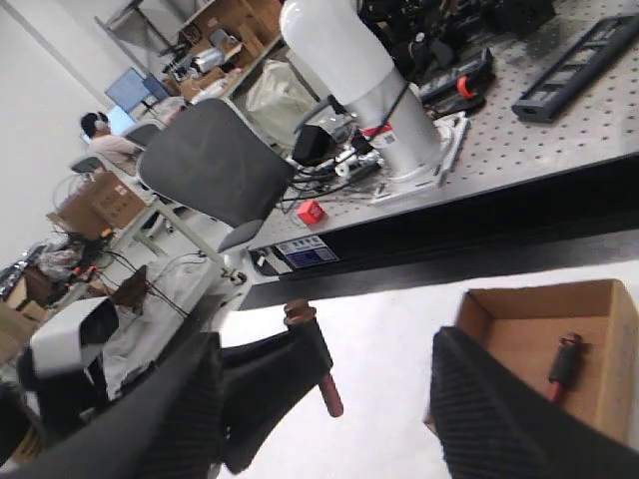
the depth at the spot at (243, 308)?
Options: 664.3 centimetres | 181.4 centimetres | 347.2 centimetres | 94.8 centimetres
94.8 centimetres
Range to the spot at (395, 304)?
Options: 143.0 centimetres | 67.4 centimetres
67.4 centimetres
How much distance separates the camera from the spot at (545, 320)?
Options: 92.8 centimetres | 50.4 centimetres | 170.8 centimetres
50.4 centimetres
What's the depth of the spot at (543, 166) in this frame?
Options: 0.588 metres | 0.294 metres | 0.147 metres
0.588 metres
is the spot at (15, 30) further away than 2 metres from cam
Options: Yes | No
Yes
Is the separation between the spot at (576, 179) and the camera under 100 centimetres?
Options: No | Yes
Yes
